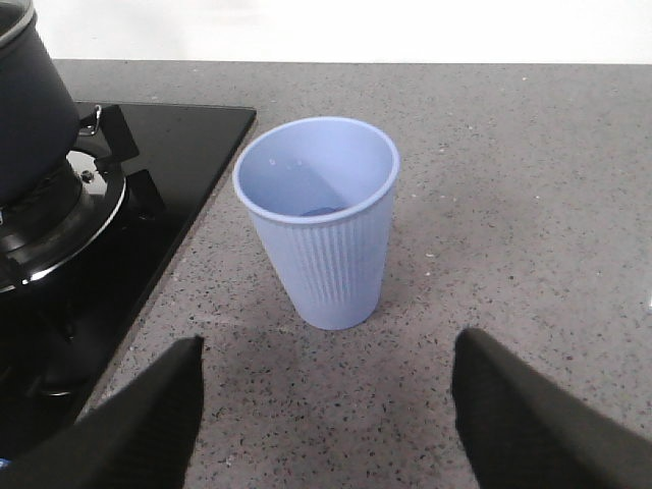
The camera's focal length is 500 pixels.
> need distance the spot at (552, 368) to the cup at (319, 219)
6.2 inches.
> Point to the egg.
I don't see an egg.
